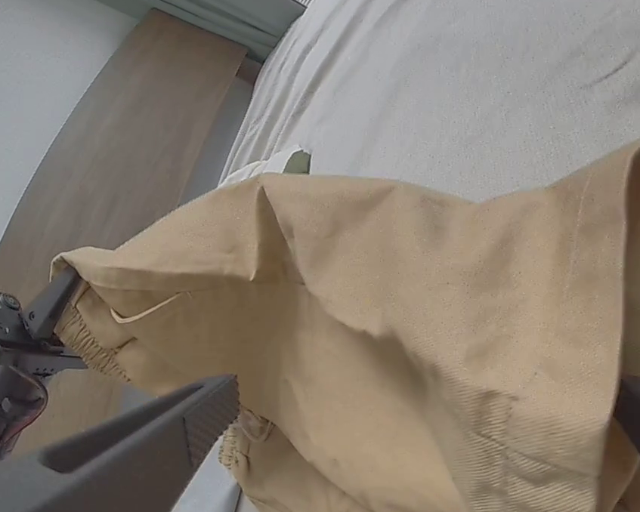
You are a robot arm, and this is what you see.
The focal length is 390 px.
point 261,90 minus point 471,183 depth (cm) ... 91.6
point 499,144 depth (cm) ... 20.3
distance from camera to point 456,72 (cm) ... 26.3
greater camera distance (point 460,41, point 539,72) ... point 460,41
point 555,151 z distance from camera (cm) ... 16.5
